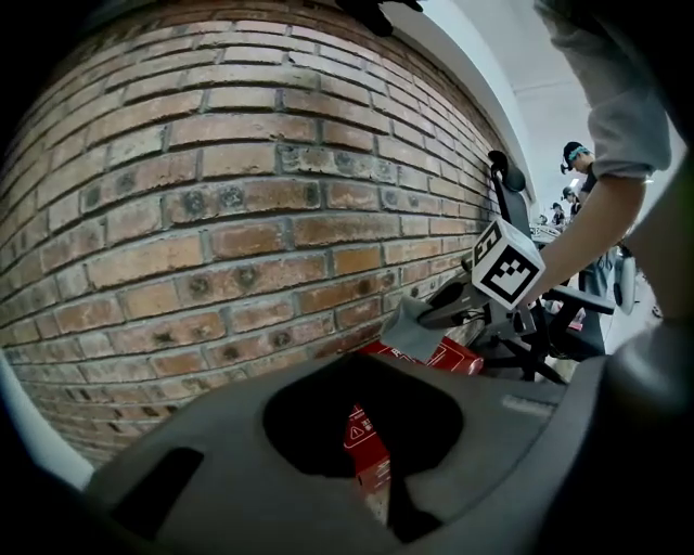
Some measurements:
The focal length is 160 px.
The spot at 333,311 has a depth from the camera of 31.5 centimeters.
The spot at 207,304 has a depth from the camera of 20.1 centimeters.
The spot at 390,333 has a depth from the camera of 26.9 centimeters.
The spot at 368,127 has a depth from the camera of 26.6 centimeters.
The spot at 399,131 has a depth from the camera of 30.4 centimeters.
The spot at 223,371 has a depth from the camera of 22.7 centimeters.
